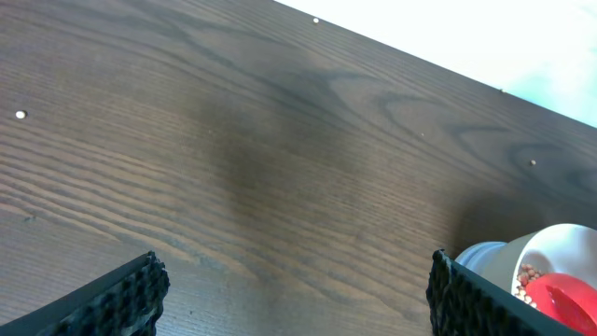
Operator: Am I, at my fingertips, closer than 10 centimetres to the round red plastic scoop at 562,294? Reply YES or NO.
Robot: NO
